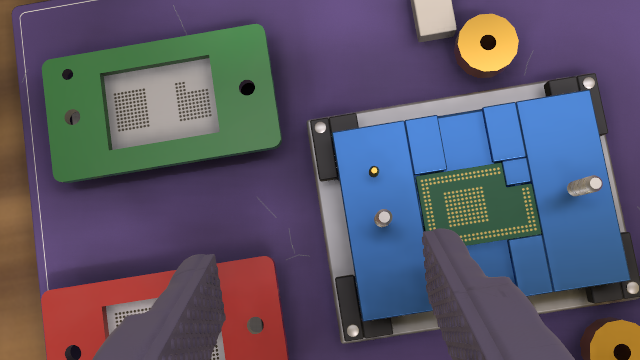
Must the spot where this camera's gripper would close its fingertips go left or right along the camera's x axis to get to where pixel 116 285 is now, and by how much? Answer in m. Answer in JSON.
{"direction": "left", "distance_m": 0.085}

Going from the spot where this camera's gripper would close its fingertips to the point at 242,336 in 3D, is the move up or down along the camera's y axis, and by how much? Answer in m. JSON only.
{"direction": "down", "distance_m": 0.031}

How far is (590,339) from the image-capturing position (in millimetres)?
240

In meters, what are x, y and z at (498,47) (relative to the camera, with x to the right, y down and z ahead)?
(0.074, -0.055, 0.253)

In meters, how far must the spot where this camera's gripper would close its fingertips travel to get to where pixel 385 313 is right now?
0.04

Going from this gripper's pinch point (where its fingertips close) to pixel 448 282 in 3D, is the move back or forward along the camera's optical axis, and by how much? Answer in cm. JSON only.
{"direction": "back", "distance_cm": 4.7}

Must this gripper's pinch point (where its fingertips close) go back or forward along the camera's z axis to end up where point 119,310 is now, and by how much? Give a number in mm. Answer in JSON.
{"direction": "forward", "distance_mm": 49}

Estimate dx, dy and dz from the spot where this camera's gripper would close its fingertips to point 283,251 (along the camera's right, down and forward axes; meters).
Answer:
(-0.016, -0.001, 0.058)

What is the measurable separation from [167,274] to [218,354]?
0.04 m

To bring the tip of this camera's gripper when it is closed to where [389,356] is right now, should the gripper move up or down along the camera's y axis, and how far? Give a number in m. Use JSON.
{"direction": "down", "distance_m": 0.042}

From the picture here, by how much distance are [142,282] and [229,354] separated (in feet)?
0.15

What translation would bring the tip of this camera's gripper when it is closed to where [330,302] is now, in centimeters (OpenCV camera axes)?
(0.4, 2.0, 5.4)

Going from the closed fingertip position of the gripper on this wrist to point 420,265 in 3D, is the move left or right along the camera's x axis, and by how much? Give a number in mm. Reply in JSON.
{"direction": "right", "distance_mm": 38}

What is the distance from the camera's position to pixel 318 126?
257 millimetres

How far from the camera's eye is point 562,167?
239 millimetres

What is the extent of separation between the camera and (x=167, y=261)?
0.27m

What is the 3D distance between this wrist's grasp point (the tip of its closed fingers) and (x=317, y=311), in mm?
59

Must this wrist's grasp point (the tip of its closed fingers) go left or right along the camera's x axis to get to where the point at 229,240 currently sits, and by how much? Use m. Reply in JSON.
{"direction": "left", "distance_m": 0.040}

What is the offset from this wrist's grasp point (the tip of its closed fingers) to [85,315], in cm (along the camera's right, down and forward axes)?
(-9.7, 2.4, 4.5)

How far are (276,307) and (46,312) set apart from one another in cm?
9.6
